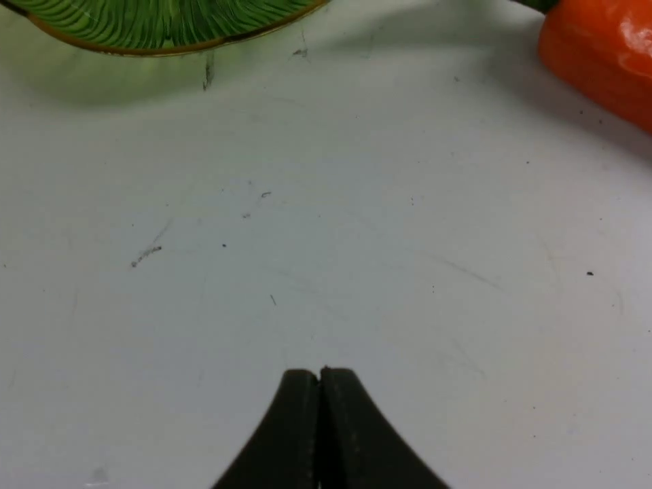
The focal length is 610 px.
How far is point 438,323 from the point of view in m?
0.283

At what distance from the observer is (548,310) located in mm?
278

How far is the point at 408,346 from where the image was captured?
0.927 ft

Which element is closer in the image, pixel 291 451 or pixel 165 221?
pixel 291 451

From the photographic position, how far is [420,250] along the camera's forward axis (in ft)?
0.949

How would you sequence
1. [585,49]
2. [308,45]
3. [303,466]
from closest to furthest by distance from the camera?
[303,466], [585,49], [308,45]

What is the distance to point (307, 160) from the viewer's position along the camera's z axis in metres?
0.304

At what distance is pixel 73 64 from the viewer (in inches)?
12.95

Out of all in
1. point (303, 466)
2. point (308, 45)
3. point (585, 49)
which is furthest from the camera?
point (308, 45)

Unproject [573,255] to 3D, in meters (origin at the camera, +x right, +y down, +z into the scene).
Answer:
(0.110, 0.005, 0.281)

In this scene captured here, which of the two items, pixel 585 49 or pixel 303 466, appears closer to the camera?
pixel 303 466

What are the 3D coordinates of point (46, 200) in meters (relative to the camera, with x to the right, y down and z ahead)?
(-0.146, -0.023, 0.317)

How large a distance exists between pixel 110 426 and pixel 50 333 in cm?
5.7

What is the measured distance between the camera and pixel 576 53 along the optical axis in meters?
0.267

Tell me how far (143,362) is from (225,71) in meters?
0.152

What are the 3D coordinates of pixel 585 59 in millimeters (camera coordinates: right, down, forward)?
(108, -77, 266)

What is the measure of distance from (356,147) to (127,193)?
119 millimetres

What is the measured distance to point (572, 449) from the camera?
26.7 cm

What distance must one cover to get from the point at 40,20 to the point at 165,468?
220mm

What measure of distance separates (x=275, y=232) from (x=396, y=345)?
7.9cm

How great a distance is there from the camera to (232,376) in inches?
11.39

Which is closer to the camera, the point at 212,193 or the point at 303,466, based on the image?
the point at 303,466

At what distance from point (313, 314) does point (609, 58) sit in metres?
0.166
